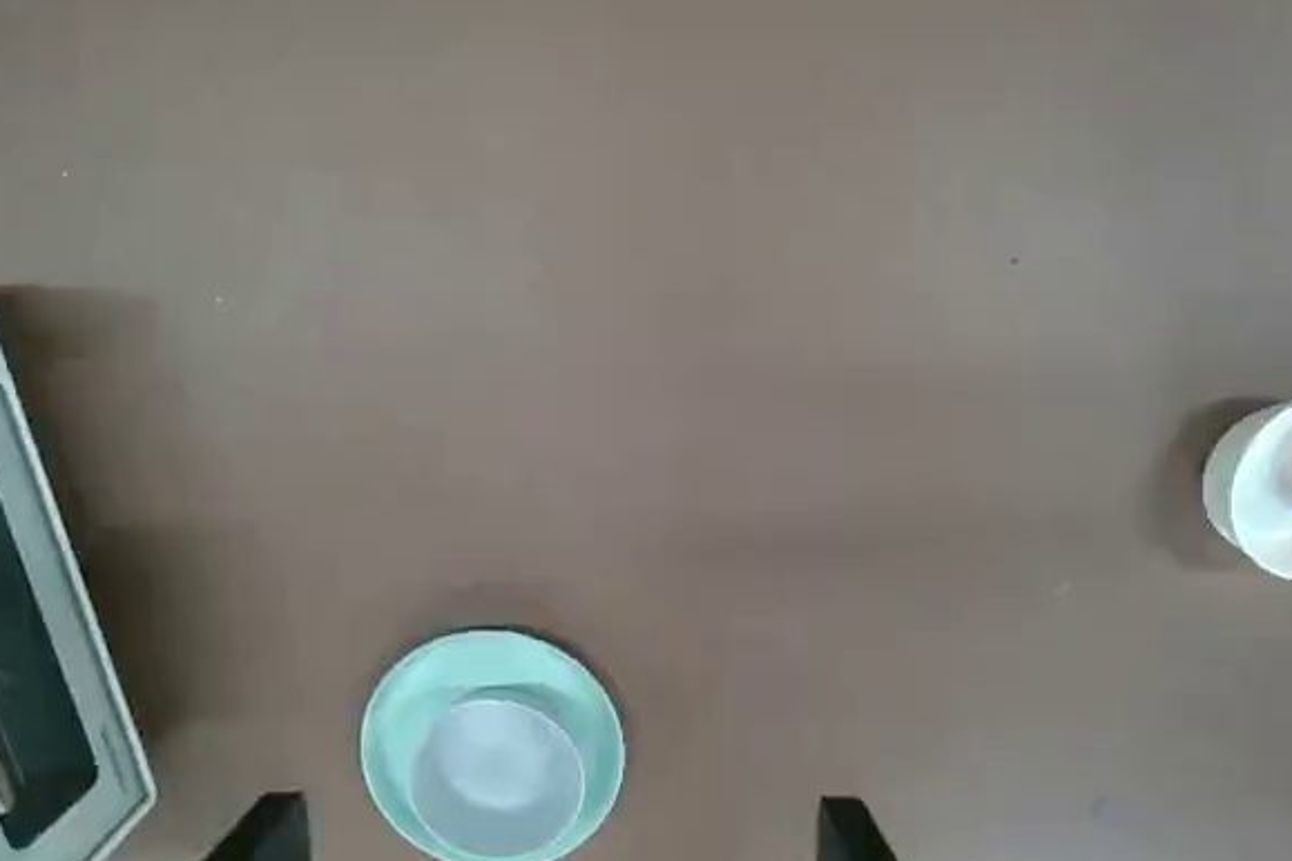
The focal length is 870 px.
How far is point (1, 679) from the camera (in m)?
0.458
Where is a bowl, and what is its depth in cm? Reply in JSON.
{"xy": [1270, 489], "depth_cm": 56.2}
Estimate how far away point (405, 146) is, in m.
0.538
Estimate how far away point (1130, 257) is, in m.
0.548
